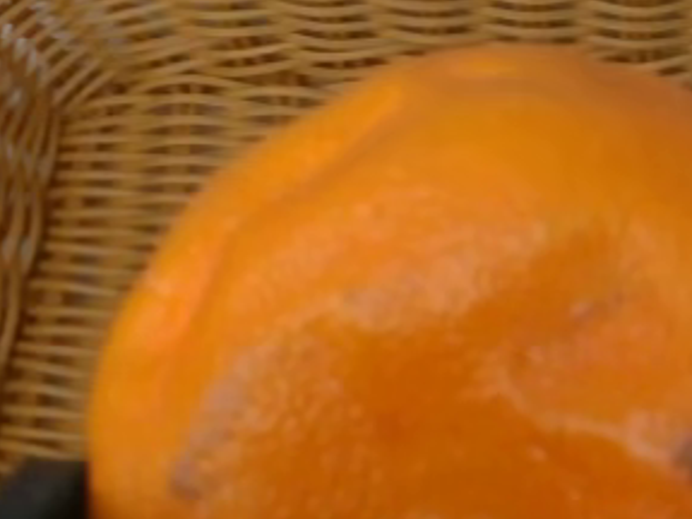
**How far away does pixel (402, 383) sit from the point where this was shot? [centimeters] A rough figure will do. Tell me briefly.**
9 cm, roughly.

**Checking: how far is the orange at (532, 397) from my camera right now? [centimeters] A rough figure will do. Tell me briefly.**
About 9 cm from the camera.

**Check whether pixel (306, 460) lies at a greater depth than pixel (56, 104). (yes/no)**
No

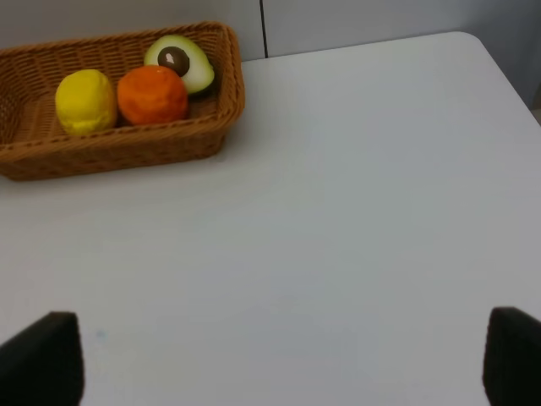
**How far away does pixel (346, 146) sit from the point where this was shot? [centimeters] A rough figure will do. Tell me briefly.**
54 cm, roughly.

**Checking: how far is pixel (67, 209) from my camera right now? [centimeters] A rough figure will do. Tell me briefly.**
About 52 cm from the camera.

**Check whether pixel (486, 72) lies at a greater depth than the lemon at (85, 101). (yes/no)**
Yes

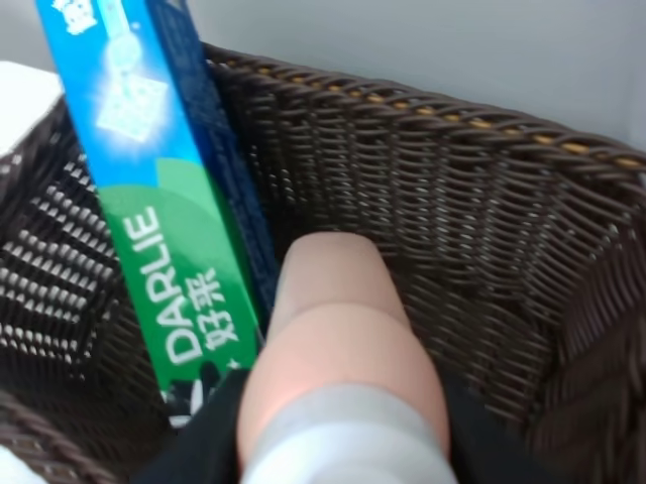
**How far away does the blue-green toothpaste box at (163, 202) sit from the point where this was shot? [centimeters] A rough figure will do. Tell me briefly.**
26 cm, roughly.

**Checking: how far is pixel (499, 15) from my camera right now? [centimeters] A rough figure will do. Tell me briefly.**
About 26 cm from the camera.

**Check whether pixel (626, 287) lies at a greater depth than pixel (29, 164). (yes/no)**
No

